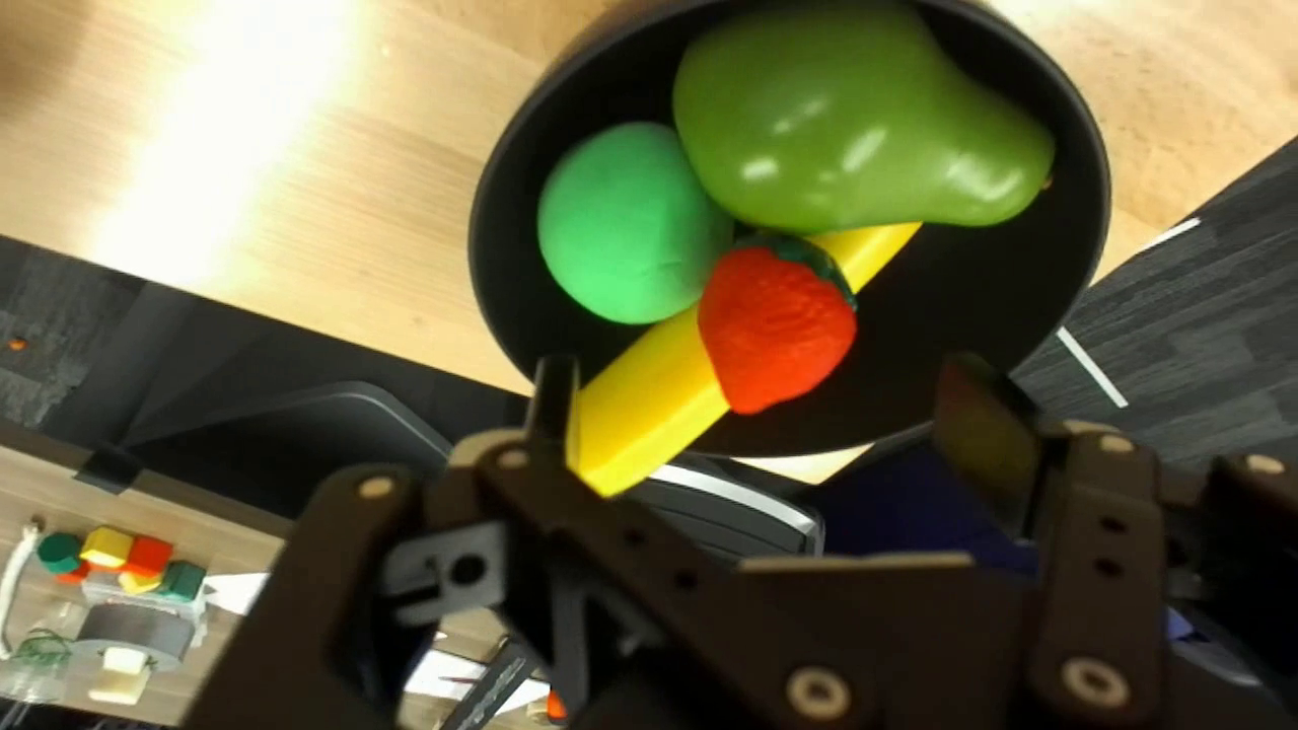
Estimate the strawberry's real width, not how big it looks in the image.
approximately 3.9 cm

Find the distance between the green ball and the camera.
approximately 20.7 cm

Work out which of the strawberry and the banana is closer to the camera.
the strawberry

